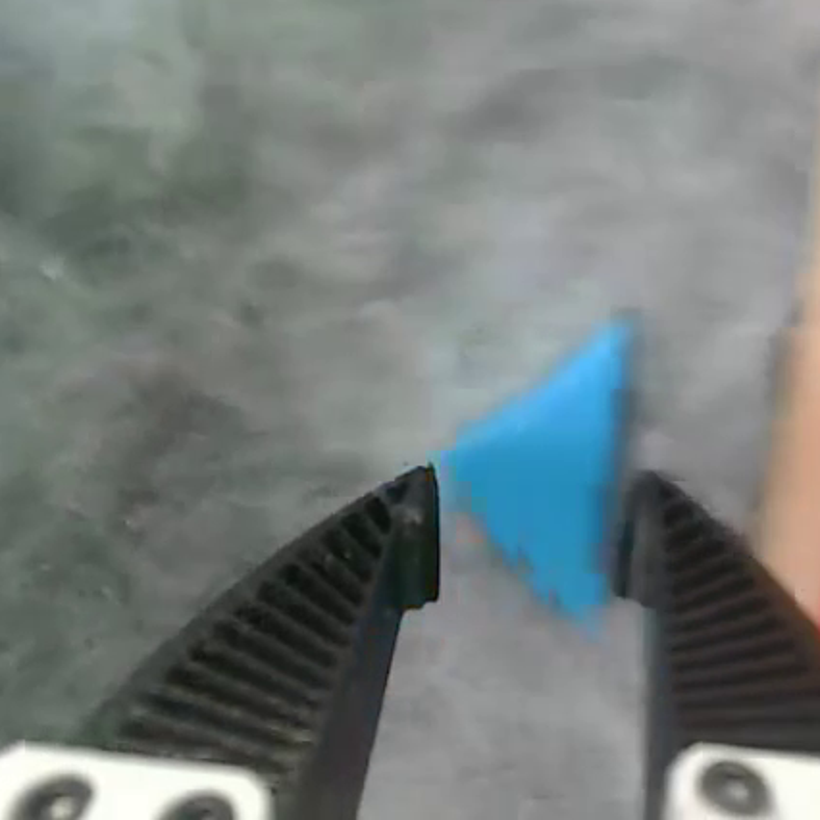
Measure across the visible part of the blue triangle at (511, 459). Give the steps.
Physical size ≈ 3.0 cm
Endpoints: (440, 452), (620, 471)
Size in pixels = √((620 - 440)² + (471 - 452)²) = 181 px
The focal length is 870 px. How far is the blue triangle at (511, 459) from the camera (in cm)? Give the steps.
Distance = focal length × physical size / size in pixels = 870 × 3.0 / 181 = 14.4 cm
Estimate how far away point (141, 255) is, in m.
0.149
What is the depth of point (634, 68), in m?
0.135
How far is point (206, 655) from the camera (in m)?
0.090
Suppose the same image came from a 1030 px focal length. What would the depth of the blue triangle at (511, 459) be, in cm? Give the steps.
Distance = focal length × physical size / size in pixels = 1030 × 3.0 / 181 = 17.1 cm
